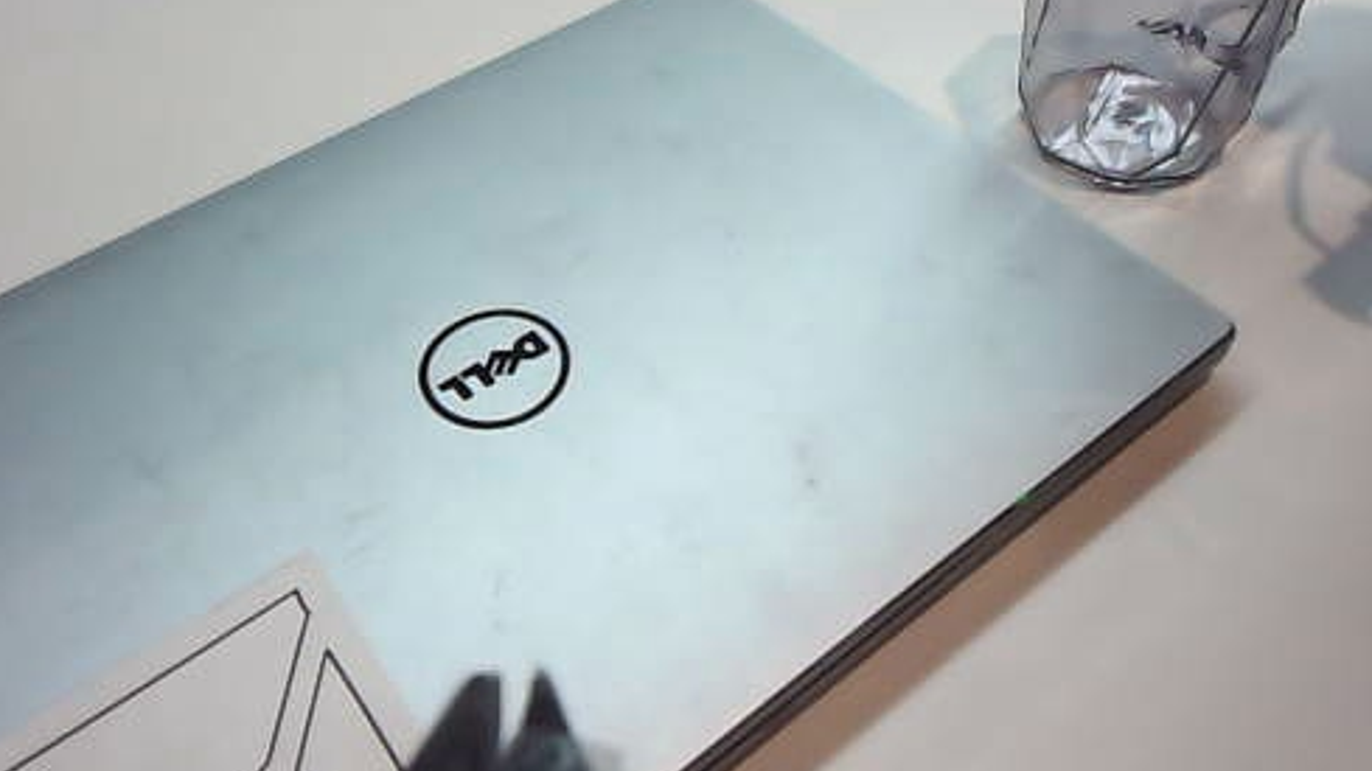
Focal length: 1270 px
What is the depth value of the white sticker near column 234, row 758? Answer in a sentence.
In this image, the depth of the white sticker near column 234, row 758 is roughly 26.7 centimeters.
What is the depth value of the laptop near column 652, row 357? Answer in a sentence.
In this image, the depth of the laptop near column 652, row 357 is roughly 33.7 centimeters.
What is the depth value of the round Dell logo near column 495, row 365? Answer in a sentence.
In this image, the depth of the round Dell logo near column 495, row 365 is roughly 33.8 centimeters.
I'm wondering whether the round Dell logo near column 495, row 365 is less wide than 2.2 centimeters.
No.
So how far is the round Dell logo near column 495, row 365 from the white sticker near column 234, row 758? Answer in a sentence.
The round Dell logo near column 495, row 365 and the white sticker near column 234, row 758 sit about 11.2 centimeters from each other.
